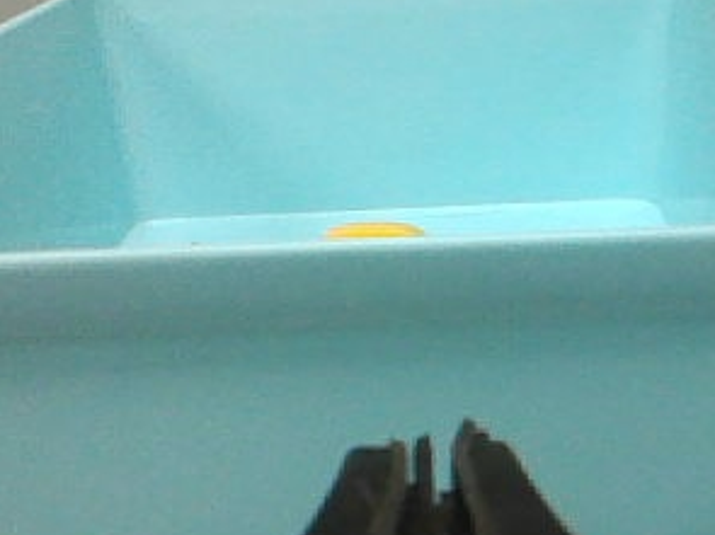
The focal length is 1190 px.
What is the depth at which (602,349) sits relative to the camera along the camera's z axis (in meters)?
0.182

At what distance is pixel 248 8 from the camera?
0.474 meters

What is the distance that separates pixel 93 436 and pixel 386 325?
0.052m

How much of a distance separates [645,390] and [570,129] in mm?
308

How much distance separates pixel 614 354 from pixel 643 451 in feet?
0.062

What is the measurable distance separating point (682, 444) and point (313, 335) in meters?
0.062

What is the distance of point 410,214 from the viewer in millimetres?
493

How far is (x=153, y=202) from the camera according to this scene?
50.4 cm

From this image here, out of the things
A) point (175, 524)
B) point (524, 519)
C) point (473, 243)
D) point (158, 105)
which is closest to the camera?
point (524, 519)

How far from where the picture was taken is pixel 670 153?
17.89 inches

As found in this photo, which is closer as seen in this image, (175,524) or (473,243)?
(473,243)

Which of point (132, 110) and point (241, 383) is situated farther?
point (132, 110)

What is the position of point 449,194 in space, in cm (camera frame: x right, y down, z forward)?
(3.9, -3.0, 49.5)

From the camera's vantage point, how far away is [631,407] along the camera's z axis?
0.613ft

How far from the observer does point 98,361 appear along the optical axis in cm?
18.9

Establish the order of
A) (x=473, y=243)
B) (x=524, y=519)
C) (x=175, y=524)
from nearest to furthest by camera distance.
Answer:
1. (x=524, y=519)
2. (x=473, y=243)
3. (x=175, y=524)

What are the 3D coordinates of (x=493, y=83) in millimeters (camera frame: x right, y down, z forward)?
(55, -74, 476)

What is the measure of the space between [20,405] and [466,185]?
319 mm

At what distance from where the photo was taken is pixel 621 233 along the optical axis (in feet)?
0.573

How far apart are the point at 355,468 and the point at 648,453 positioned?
0.089 metres

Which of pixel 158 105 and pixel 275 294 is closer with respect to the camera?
pixel 275 294

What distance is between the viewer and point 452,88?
47.9 cm

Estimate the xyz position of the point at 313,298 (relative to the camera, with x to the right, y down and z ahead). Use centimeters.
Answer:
(-0.7, 0.5, 18.2)
